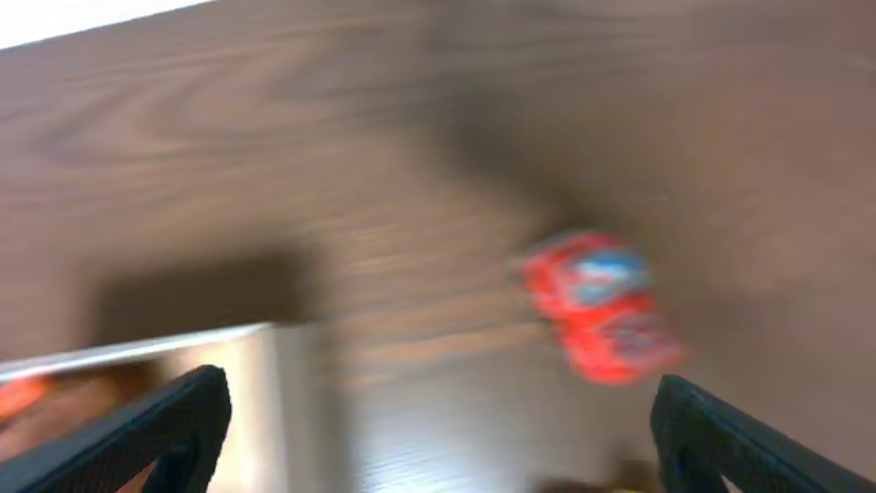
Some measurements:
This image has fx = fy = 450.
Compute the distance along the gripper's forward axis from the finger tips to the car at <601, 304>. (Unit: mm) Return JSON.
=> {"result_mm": 164}
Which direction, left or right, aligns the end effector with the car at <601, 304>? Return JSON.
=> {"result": "right"}
